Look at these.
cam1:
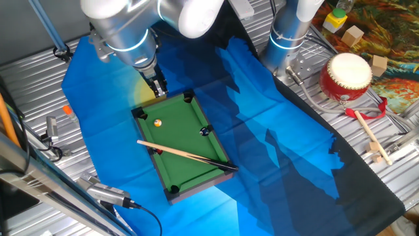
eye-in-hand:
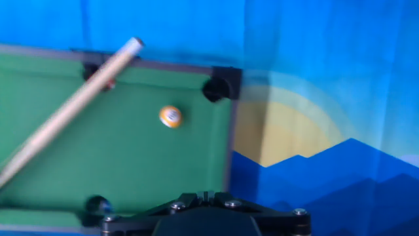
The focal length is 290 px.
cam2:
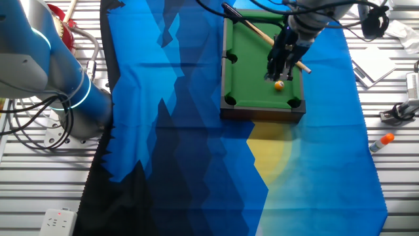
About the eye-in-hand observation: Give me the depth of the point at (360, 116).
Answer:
467 millimetres
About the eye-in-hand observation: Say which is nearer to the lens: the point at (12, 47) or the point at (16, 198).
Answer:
the point at (12, 47)
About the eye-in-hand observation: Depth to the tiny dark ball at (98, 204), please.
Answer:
415 millimetres
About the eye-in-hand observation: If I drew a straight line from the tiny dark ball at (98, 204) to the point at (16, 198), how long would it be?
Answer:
105 millimetres
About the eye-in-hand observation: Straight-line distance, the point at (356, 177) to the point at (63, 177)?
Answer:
446 millimetres
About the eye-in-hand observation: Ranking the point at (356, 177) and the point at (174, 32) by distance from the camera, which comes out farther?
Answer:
the point at (356, 177)
